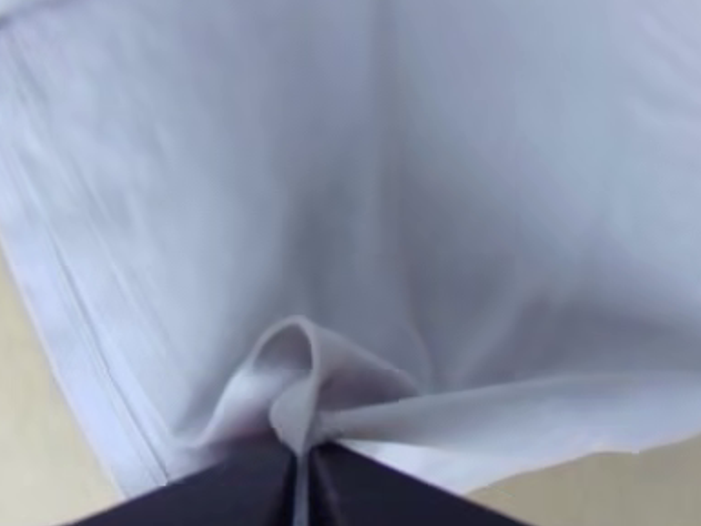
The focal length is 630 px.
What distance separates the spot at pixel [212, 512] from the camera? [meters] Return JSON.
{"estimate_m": 0.065}
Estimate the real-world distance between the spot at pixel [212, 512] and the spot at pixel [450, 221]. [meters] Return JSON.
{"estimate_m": 0.189}
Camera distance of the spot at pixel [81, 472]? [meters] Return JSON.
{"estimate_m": 0.185}
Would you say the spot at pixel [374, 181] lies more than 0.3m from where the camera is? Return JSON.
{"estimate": false}
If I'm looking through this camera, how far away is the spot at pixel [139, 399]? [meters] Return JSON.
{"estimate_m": 0.196}
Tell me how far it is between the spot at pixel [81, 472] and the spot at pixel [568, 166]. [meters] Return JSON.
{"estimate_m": 0.230}
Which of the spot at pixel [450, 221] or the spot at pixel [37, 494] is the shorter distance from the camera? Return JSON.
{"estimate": "spot at pixel [37, 494]"}
